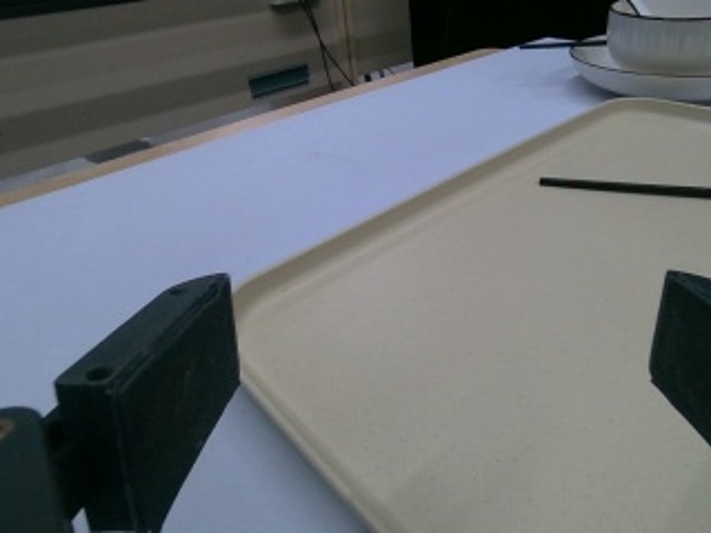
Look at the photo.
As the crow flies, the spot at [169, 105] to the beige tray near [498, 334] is 131.6 cm.
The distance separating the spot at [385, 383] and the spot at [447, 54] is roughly 130.8 cm.
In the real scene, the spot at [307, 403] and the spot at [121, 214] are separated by 21.8 cm, point to point.
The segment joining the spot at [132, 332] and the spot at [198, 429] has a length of 2.0 cm.
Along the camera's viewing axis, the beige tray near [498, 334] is 19.3 cm out.
